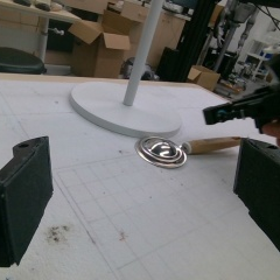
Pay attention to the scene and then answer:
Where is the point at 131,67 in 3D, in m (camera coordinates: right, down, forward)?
(-0.100, -0.788, 2.737)

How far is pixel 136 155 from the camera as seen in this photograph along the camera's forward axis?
1.131 feet

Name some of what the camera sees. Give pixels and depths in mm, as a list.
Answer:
- disc [162, 152]: 370 mm

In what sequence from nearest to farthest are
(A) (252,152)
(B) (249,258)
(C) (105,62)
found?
(A) (252,152)
(B) (249,258)
(C) (105,62)

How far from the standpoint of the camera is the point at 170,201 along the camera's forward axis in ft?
0.92

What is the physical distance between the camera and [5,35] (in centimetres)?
184.4

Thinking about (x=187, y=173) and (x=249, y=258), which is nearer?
(x=249, y=258)

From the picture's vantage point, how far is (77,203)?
23.6 centimetres

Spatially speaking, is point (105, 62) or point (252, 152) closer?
point (252, 152)

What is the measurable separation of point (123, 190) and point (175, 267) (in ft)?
0.30

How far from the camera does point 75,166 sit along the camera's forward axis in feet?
0.93

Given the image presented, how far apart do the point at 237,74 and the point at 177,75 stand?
132.60 inches

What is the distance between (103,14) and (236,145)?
107.11 inches

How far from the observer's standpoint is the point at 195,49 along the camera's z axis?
62.45 inches

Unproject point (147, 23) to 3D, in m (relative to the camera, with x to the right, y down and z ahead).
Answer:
(0.011, -0.187, 0.408)

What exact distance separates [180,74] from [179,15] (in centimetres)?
210.8

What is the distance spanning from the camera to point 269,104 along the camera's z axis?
0.34 meters

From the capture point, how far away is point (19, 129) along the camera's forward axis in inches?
12.33
